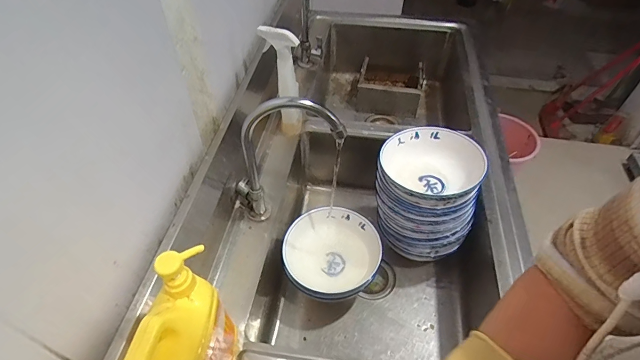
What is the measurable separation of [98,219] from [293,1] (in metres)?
0.92

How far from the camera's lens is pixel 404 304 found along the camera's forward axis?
0.83 meters

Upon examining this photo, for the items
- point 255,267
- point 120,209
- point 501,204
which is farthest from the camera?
point 501,204

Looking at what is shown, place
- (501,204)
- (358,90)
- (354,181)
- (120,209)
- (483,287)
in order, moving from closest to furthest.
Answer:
1. (120,209)
2. (501,204)
3. (483,287)
4. (354,181)
5. (358,90)

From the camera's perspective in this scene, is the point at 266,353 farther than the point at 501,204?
No

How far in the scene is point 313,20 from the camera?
1.25 m

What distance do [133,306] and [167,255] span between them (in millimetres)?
130

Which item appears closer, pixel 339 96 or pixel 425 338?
pixel 425 338

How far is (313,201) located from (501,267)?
49.3 centimetres

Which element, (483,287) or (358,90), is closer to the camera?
(483,287)

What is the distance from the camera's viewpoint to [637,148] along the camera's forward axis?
1.83 metres

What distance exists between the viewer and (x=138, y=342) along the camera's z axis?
0.37m

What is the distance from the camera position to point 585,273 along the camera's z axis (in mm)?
302

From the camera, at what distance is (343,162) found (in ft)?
3.25

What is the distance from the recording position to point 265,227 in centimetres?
74.1

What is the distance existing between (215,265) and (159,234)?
0.390ft

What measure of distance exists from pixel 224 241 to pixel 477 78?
2.615 feet

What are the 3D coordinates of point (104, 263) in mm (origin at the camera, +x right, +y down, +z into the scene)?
(-290, 113, 510)

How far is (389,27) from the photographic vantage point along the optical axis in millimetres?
1190

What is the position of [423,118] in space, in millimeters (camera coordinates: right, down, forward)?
(337, -199, 1234)

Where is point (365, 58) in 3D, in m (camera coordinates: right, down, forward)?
(0.158, -0.419, 1.302)

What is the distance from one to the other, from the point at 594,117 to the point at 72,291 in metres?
2.47

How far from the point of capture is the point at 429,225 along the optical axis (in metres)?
0.73
